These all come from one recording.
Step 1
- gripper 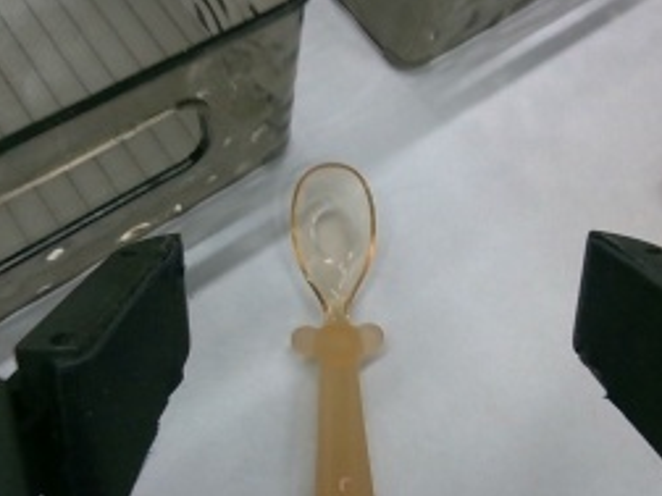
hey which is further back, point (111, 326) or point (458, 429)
point (458, 429)
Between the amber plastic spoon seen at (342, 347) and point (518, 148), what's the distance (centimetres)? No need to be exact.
10 centimeters
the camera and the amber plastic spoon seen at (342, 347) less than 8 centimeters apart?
no
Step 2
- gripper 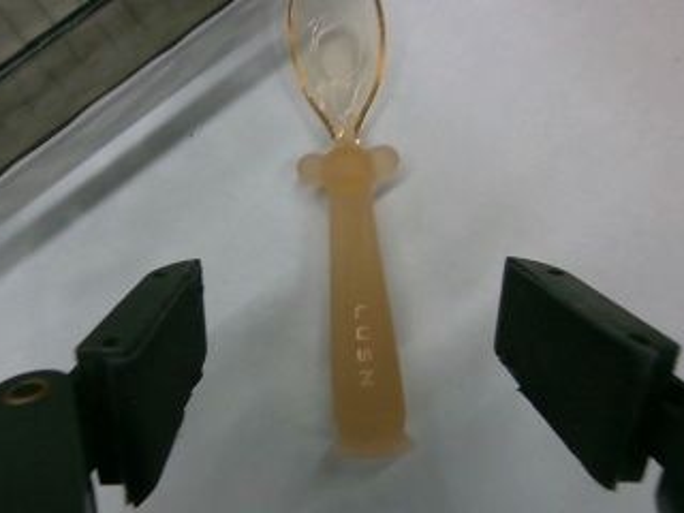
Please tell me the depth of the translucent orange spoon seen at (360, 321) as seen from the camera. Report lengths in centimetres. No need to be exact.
12 centimeters
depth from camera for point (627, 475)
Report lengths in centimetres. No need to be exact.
7 centimeters
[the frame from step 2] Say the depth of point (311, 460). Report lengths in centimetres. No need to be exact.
12 centimeters
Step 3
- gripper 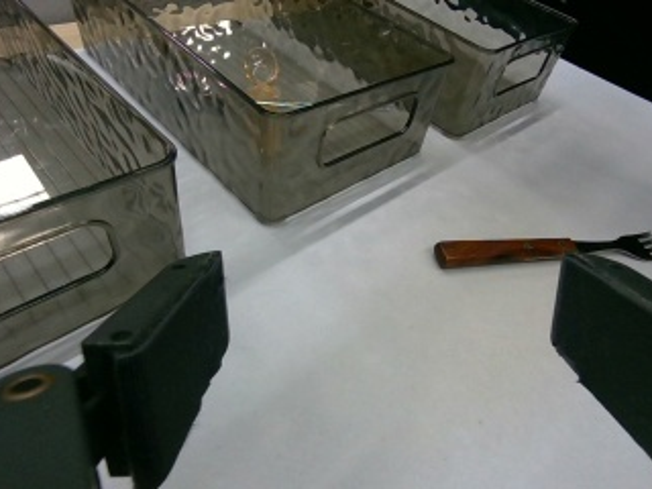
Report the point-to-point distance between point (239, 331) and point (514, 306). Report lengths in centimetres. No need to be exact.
15 centimeters
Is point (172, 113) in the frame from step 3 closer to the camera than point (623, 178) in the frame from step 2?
no
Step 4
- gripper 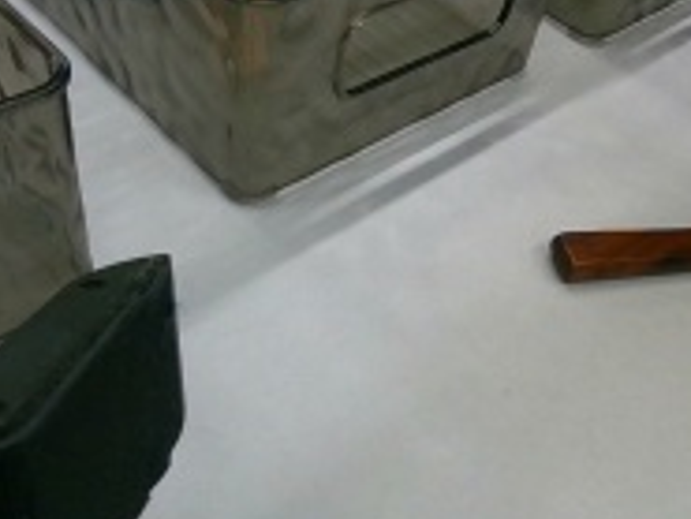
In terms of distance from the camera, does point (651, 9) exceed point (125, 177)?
yes
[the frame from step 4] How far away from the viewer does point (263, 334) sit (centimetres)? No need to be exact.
24 centimeters
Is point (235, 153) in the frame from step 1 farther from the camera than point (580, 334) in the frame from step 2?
yes
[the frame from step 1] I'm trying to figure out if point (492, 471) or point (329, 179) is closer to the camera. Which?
point (492, 471)
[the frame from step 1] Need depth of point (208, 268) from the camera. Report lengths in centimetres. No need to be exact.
18 centimeters
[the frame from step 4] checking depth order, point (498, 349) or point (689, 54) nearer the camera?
point (498, 349)
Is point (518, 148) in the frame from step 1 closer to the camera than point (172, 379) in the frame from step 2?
no
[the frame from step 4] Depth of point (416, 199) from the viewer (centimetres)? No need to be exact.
28 centimeters
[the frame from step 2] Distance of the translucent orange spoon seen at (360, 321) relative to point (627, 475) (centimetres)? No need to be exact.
6 centimeters
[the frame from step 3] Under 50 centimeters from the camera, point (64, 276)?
yes
